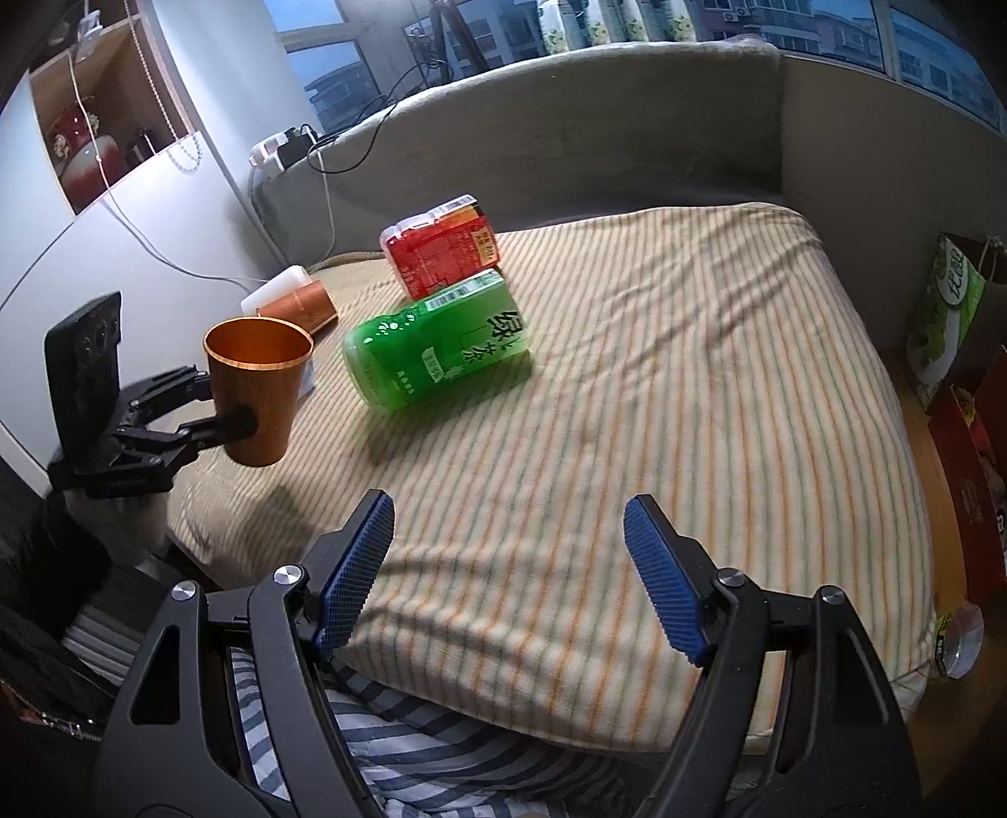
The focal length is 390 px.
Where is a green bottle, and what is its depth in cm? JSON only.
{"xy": [470, 324], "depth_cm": 24.1}
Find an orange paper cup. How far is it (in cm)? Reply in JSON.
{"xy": [243, 365], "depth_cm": 17.5}
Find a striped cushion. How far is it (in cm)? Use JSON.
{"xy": [704, 367], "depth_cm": 21.0}
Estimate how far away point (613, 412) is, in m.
0.21
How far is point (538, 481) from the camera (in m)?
0.20
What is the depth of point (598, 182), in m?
0.40
